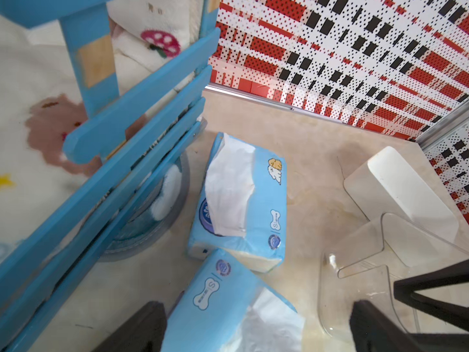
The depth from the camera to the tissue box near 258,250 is 21.4cm.
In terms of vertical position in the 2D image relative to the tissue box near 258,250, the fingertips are further down.
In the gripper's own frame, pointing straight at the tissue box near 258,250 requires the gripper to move down.
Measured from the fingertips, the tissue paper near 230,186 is 15.3cm away.
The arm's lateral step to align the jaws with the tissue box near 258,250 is 0.2cm right.
